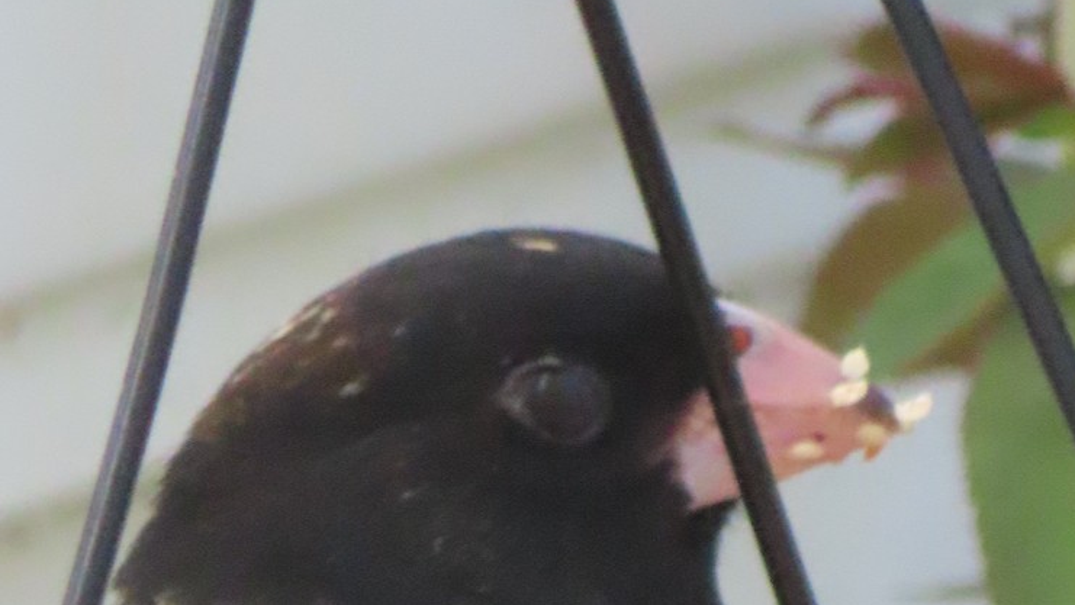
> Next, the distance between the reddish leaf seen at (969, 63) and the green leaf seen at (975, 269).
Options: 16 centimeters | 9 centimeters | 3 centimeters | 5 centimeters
3 centimeters
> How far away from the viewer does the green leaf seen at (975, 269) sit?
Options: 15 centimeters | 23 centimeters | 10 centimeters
23 centimeters
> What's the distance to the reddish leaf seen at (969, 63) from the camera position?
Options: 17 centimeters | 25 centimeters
25 centimeters
